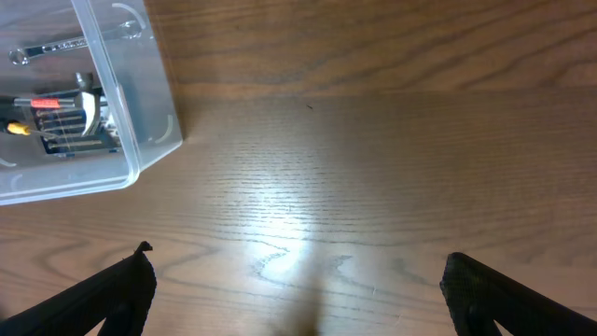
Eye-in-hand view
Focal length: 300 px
**In order to align with the container near (x=44, y=174), should the arm translate left or right? Answer in a sentence.**
To grasp the container near (x=44, y=174), the jaws have to slide left.

**Approach-axis distance from fingertips to the container near (x=44, y=174), please. Answer in a sentence.**
Only counting the approach direction, the container near (x=44, y=174) is forward of the fingertip plane by 24.8 centimeters.

